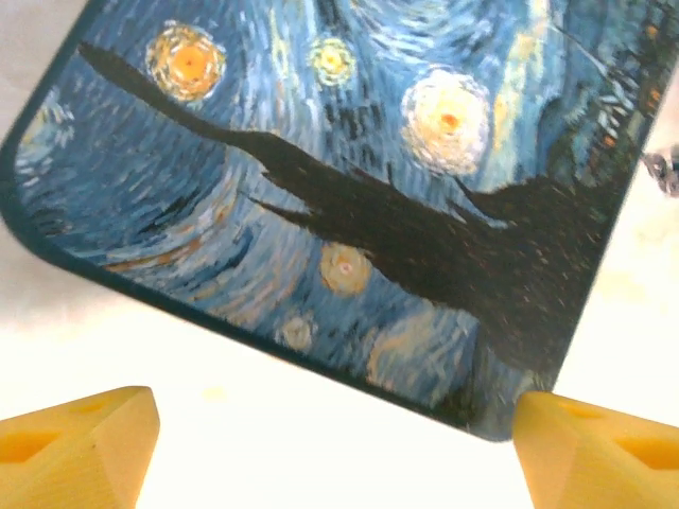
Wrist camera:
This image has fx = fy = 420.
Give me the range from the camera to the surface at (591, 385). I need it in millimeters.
220 mm
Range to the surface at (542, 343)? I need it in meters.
0.103 m
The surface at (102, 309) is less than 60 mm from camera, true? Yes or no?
no
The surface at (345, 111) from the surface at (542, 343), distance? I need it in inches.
2.9 in
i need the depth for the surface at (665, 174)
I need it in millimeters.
234 mm
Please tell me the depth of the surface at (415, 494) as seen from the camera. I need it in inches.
7.2 in
